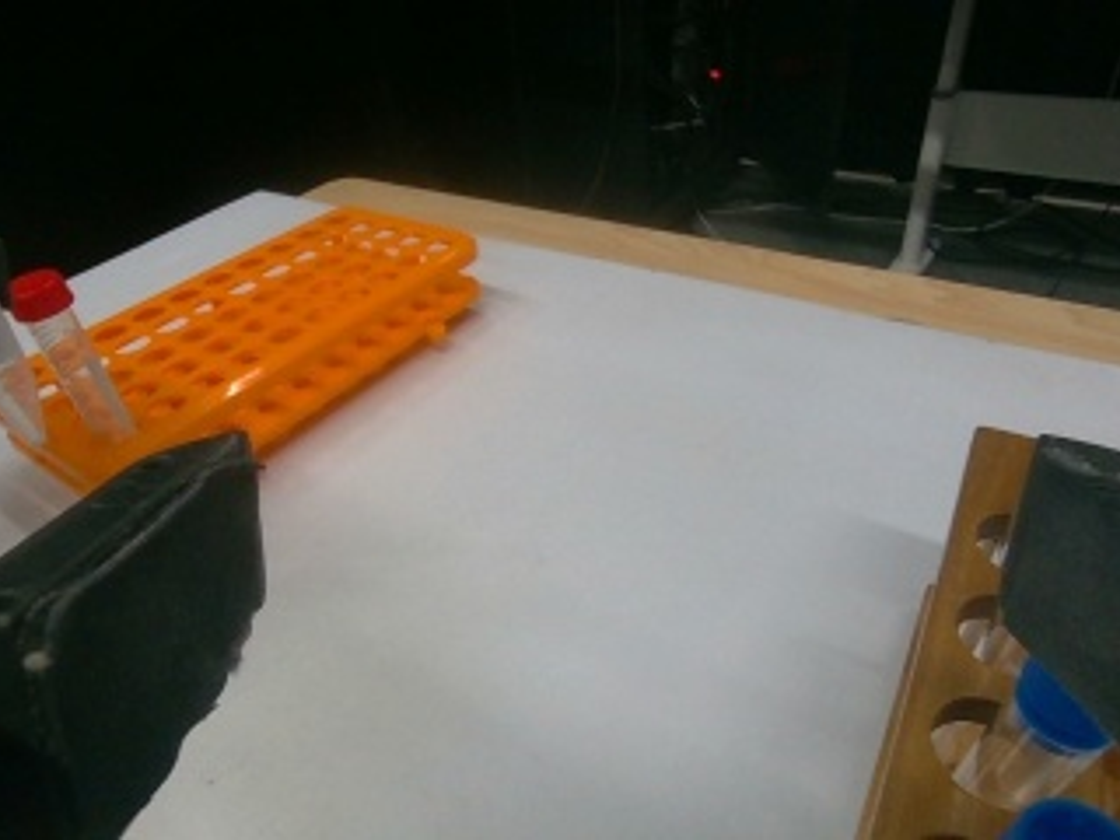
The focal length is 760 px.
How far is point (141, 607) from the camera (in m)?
0.065
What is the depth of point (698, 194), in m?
2.035
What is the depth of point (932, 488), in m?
0.317
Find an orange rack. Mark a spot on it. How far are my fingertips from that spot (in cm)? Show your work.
Where the fingertips would meet: at (611, 463), depth ≈ 11.2 cm
Orange rack: at (236, 355), depth ≈ 36.4 cm
Forward = object depth - fingertip depth = 36.4 - 11.2 = 25.2 cm
Right of the fingertips ≈ -16.0 cm
Down from the fingertips ≈ -3.7 cm
Straight-line distance = sqrt(forward^2 + right^2 + down^2) = sqrt(25.2^2 + (-16.0)^2 + (-3.7)^2) = 30.1 cm
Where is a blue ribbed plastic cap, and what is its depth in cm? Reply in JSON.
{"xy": [1065, 729], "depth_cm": 10.9}
